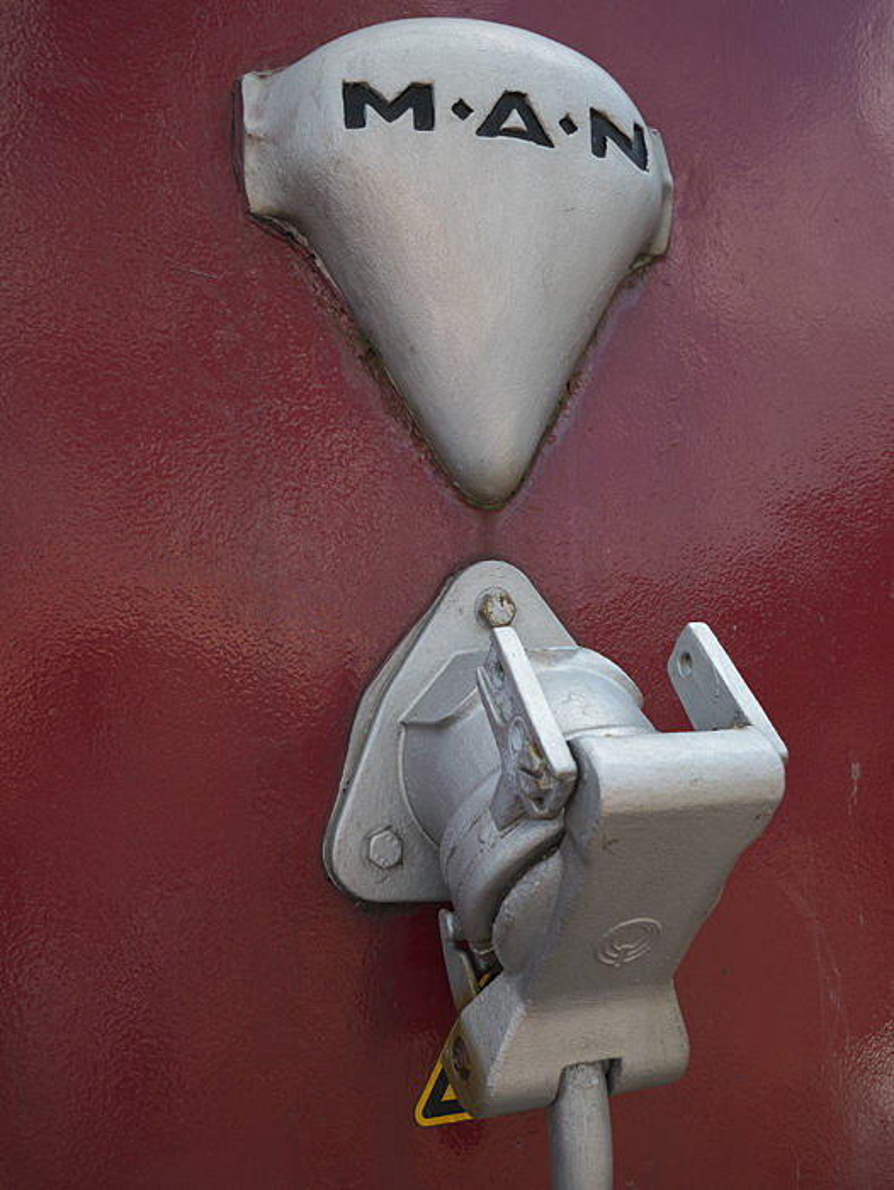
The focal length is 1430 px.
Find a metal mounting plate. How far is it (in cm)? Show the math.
Location: (384, 735)
Edge pixels: (347, 891), (493, 561)
Apparent size = √((493 − 347)² + (891 − 561)²) = 361 px
Physical size ≈ 13.4 cm
Depth = focal length × physical size ÷ apparent size = 1430 × 13.4 ÷ 361 = 53.1 cm
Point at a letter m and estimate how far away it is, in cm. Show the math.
Location: (393, 107)
Edge pixels: (345, 102), (434, 107)
Apparent size = √((434 − 345)² + (107 − 102)²) = 89 px
Physical size ≈ 3.2 cm
Depth = focal length × physical size ÷ apparent size = 1430 × 3.2 ÷ 89 = 51.4 cm
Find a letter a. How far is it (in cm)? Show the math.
Location: (522, 116)
Edge pixels: (492, 111), (554, 147)
Apparent size = √((554 − 492)² + (147 − 111)²) = 72 px
Physical size ≈ 2.6 cm
Depth = focal length × physical size ÷ apparent size = 1430 × 2.6 ÷ 72 = 51.6 cm
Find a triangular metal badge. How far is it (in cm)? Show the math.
Location: (461, 216)
Edge pixels: (376, 26), (549, 420)
Apparent size = √((549 − 376)² + (420 − 26)²) = 430 px
Physical size ≈ 15.8 cm
Depth = focal length × physical size ÷ apparent size = 1430 × 15.8 ÷ 430 = 52.5 cm
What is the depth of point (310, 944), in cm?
52.2
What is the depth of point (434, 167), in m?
0.511
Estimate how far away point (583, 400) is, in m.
0.570
